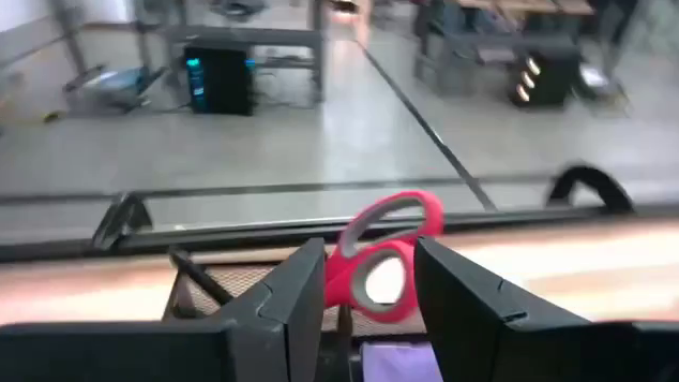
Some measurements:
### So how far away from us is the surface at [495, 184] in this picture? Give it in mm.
I'd estimate 2030 mm.

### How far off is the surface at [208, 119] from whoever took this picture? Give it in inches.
100.0 in, roughly.

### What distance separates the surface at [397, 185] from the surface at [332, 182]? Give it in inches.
14.7 in

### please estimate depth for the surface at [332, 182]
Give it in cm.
Roughly 195.8 cm.

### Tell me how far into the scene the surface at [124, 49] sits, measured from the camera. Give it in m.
Approximately 3.676 m.

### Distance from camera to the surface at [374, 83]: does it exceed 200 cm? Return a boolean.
True

